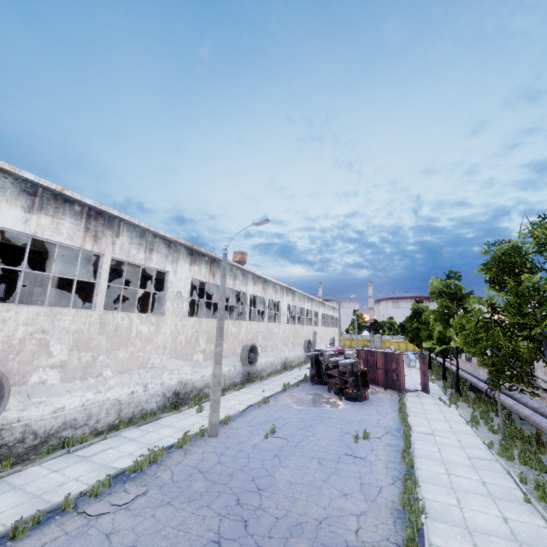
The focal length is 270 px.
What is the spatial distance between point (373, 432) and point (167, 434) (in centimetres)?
985

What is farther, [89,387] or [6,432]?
[89,387]

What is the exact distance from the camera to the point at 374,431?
13672 mm

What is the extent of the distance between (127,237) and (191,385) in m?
10.1

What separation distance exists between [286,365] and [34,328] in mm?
26837

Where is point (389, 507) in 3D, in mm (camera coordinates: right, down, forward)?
(3293, 6647, 7777)

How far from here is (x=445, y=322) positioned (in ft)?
72.4

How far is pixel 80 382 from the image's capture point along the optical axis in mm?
11523

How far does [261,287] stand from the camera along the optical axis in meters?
27.8

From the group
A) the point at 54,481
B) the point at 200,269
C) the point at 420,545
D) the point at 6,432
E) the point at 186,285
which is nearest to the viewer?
the point at 420,545

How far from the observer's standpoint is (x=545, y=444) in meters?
12.7

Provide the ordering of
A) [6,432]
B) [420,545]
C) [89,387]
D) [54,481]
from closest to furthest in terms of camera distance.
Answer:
[420,545]
[54,481]
[6,432]
[89,387]

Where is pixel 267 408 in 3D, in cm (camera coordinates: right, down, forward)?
(-40, 838, 1703)

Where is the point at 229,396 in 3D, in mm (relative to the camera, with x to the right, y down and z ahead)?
(-3166, 8822, 19672)

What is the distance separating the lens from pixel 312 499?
8.02 m

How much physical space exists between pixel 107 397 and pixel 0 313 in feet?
18.5

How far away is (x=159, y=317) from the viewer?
15555mm

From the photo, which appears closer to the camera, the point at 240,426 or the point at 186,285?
the point at 240,426

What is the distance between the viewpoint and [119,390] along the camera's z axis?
1309cm

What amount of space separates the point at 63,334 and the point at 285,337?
2502 cm

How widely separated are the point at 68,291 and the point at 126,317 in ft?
54.3

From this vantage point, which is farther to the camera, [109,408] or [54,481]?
[109,408]

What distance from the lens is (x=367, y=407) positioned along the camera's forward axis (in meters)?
17.9
